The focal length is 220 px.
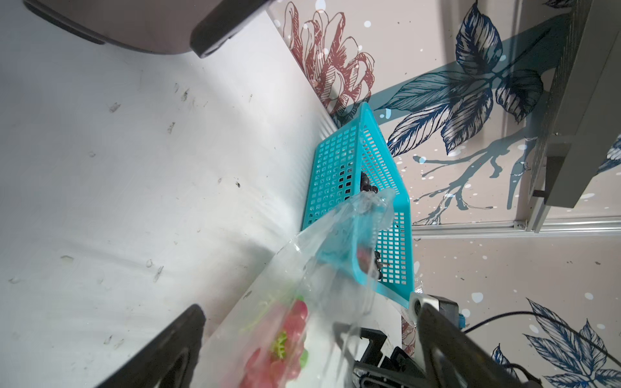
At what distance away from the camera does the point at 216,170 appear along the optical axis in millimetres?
229

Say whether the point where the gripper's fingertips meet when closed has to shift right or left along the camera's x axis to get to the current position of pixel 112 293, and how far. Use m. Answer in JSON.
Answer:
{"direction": "left", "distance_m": 0.136}

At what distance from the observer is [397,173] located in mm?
492

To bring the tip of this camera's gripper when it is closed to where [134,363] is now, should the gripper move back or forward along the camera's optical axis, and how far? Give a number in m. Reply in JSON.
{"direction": "back", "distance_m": 0.031}

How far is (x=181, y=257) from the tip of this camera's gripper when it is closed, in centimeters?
14.7

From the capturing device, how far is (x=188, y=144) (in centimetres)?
20.8

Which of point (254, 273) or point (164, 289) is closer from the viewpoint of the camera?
point (164, 289)

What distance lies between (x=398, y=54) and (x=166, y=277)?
1.538 ft

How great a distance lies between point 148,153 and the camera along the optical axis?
18.0 centimetres

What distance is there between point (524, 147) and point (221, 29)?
0.683 meters

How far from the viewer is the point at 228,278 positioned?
0.226 metres

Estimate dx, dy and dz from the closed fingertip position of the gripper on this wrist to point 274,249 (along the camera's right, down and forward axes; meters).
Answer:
(-0.046, 0.024, 0.191)

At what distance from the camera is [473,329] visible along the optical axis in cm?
68.0

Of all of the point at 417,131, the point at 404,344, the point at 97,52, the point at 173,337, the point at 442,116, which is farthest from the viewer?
the point at 404,344

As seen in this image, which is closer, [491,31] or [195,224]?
[195,224]

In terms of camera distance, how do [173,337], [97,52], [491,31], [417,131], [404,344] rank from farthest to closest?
1. [404,344]
2. [417,131]
3. [491,31]
4. [97,52]
5. [173,337]

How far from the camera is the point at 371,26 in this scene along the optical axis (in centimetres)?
37.1

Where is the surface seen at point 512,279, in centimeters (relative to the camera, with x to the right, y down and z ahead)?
(64.7, 26.8, 69.4)

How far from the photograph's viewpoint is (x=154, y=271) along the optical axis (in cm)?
17.2

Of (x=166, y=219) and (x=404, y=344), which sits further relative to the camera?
(x=404, y=344)

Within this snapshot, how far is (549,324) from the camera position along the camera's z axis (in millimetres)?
602

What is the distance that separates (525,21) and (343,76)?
28.8cm

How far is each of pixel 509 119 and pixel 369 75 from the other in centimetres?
32.3

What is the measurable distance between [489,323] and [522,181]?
41.2cm

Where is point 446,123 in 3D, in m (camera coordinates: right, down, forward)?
(0.320, -0.143, 0.506)

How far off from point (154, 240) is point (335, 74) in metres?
0.418

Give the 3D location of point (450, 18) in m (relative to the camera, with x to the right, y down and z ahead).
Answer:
(0.224, -0.255, 0.345)
